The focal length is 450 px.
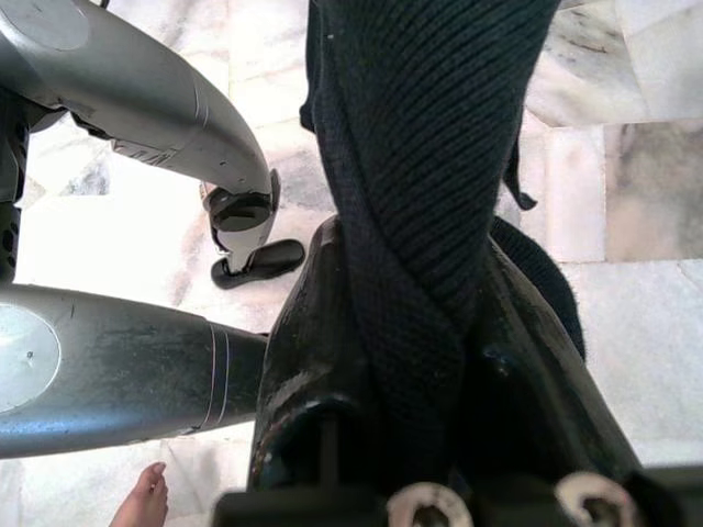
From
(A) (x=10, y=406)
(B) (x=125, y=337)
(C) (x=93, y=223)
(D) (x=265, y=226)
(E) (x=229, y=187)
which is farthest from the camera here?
(C) (x=93, y=223)

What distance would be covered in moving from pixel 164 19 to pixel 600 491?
1.353 meters

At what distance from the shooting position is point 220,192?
51.4cm

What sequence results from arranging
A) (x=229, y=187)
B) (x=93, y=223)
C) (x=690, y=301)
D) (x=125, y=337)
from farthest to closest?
(x=93, y=223), (x=690, y=301), (x=229, y=187), (x=125, y=337)

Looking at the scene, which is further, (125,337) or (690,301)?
(690,301)

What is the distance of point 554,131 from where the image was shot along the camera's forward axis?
0.935 meters

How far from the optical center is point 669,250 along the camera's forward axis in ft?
2.750

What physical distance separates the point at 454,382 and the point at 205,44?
1.223m

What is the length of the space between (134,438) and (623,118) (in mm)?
1052

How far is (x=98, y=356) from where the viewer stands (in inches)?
9.65

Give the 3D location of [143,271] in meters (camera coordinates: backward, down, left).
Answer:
(-0.900, 0.026, 0.426)

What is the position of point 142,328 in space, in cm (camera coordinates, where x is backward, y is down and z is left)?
(-27.3, 4.3, 13.0)

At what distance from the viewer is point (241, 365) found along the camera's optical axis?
335 millimetres

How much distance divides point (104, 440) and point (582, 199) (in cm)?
89.8

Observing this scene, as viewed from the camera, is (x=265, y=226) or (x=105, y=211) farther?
(x=105, y=211)

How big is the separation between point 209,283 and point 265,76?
51.1cm

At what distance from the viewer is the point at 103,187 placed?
3.218 ft

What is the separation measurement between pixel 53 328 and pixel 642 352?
34.81 inches

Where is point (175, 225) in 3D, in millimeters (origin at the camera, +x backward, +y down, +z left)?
(-929, -70, 372)

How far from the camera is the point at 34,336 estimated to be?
0.753 feet

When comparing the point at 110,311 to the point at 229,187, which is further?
the point at 229,187

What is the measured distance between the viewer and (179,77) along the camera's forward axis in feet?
1.166

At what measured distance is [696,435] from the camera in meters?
0.741
